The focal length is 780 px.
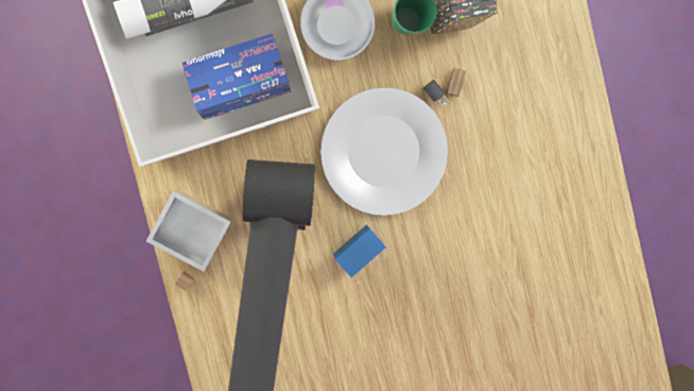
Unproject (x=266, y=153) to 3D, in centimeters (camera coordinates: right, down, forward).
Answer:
(-14.5, -7.6, 141.2)

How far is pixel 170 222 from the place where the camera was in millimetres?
1407

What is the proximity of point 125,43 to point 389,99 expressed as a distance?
48.1 centimetres

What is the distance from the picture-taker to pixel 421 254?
4.752 feet

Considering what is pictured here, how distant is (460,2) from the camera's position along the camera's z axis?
4.013 feet

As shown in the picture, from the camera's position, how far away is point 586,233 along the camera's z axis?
57.76 inches

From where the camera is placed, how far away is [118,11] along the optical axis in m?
1.222

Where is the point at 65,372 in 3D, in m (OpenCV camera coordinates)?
(-0.796, 0.499, 2.199)

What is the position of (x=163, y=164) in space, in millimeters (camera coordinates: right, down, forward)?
(-330, -56, 1401)

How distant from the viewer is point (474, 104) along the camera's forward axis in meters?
1.432

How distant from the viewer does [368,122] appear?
4.649ft

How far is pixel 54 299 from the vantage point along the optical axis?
2179 millimetres

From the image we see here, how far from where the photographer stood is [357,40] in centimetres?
139.4
